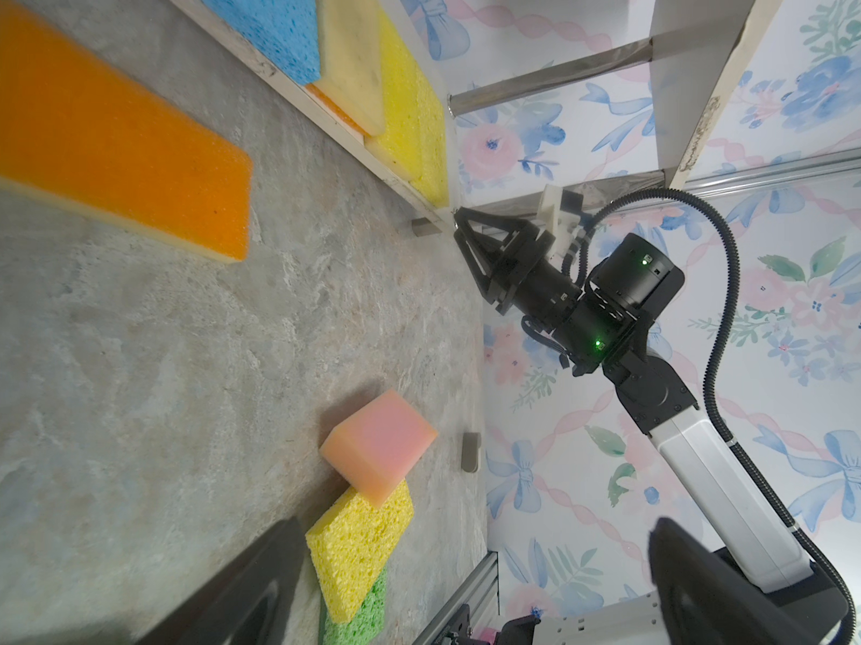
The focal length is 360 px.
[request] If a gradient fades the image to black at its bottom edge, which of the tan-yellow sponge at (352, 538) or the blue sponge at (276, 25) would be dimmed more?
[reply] The tan-yellow sponge
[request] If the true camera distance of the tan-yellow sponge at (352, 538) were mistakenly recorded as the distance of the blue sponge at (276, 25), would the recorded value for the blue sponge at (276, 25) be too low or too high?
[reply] Too high
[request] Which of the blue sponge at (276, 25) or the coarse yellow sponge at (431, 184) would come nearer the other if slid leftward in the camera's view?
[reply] The coarse yellow sponge
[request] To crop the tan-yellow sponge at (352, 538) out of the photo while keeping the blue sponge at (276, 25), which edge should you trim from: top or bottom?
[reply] Bottom
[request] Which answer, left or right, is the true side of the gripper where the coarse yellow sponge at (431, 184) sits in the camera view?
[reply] Left
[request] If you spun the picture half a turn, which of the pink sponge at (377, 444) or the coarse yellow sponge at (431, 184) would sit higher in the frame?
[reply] The pink sponge
